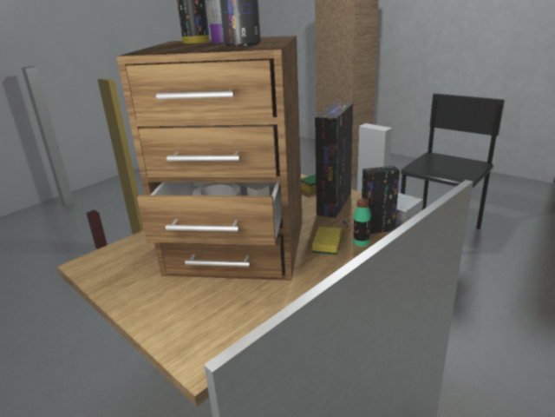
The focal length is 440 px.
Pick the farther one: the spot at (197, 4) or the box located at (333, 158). the box located at (333, 158)
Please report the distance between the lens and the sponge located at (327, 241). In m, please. 1.132 m
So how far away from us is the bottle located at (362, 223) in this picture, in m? 1.120 m
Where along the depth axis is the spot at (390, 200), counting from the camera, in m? 1.168 m
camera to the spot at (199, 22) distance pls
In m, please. 1.018 m
